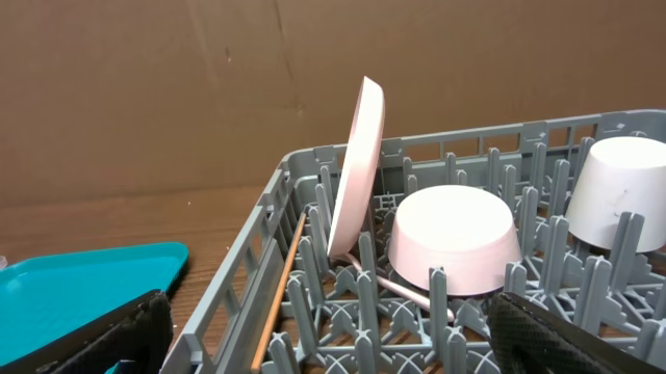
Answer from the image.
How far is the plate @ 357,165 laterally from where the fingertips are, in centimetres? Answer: Looks like 2 cm to the right.
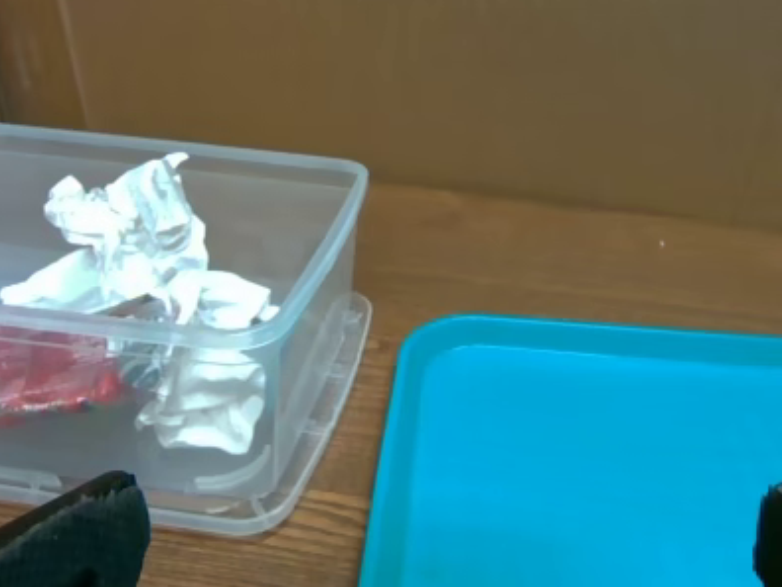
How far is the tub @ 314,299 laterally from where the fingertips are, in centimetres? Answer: Looks like 6 cm to the left.
